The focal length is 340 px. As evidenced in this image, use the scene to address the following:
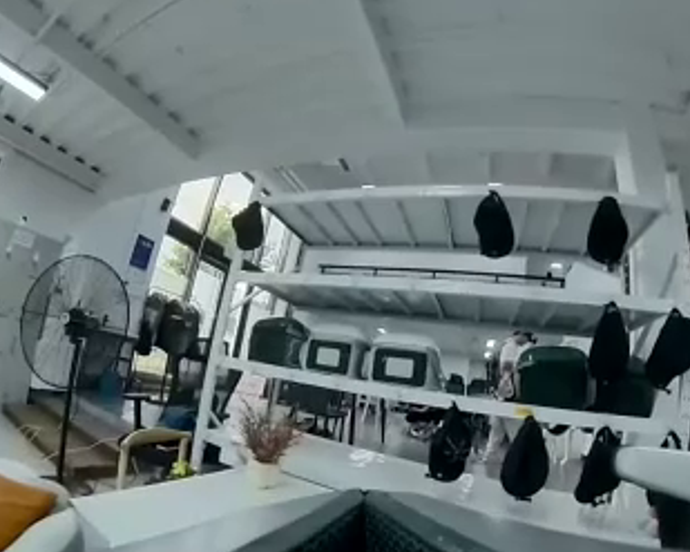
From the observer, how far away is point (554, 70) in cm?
153.3

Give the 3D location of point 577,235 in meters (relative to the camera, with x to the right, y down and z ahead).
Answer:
(1.011, -0.206, 1.311)

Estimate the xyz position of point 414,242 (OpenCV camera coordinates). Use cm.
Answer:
(36.4, -18.2, 177.1)

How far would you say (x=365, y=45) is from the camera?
1540 millimetres

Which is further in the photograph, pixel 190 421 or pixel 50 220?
pixel 50 220

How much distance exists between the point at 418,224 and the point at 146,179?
3.113 meters

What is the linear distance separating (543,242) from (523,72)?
978 millimetres

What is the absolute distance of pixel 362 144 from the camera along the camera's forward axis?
2188 millimetres

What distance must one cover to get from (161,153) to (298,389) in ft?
8.537

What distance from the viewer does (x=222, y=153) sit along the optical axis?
273.8cm

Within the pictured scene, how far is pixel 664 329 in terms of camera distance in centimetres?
77.9

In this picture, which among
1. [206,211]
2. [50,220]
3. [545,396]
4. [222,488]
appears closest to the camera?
[222,488]

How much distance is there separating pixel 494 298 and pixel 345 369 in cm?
64.2

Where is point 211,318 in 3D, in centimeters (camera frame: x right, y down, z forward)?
(-226.2, 67.3, 543.0)

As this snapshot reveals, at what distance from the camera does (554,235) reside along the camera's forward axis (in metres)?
1.368

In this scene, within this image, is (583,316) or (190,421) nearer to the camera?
(583,316)

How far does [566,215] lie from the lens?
119.5cm

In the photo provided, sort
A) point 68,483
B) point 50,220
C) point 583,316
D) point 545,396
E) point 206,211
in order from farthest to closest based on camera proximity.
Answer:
point 206,211, point 50,220, point 68,483, point 583,316, point 545,396

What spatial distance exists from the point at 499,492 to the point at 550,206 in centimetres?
110.9

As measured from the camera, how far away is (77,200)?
341.0cm

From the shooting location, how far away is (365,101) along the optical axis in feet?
6.989

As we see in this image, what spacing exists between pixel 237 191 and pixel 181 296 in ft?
7.118

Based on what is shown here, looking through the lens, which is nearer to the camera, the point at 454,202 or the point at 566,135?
the point at 454,202
